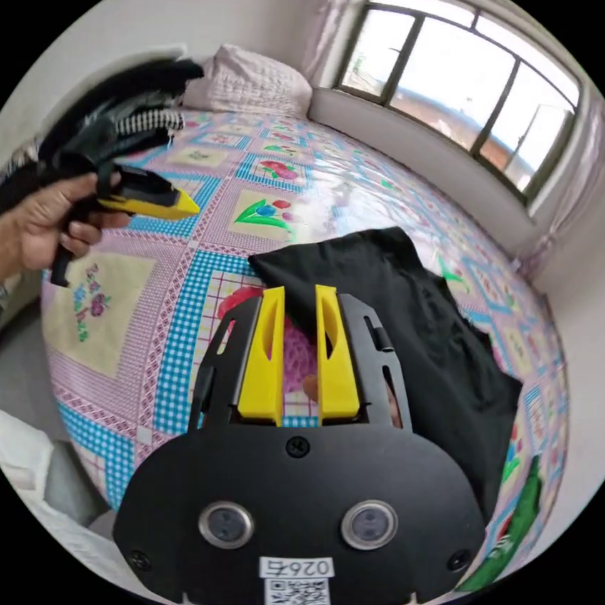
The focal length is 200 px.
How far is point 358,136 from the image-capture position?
5.378 feet

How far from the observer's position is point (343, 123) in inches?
63.65

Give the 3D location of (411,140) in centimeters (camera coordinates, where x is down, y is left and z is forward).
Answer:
(-153.0, -104.3, 136.1)

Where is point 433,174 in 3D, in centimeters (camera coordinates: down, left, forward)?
(-120.8, -126.5, 143.7)

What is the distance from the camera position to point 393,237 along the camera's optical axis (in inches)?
20.94

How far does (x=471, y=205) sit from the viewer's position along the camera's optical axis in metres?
1.36

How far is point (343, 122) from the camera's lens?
1608 mm

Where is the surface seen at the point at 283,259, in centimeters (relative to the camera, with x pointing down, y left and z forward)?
(-8.4, 3.7, 38.7)

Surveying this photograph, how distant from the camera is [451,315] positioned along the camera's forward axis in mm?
440

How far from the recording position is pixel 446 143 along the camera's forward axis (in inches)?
46.33

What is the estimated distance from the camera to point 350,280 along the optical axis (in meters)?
0.41

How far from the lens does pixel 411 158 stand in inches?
58.15
